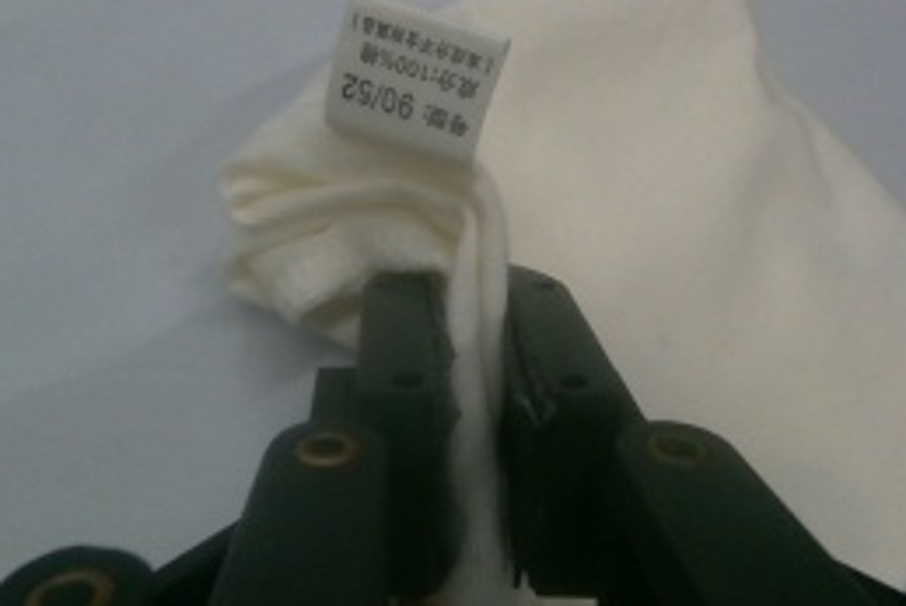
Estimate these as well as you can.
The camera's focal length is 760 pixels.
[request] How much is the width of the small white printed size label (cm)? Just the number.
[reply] 1.8
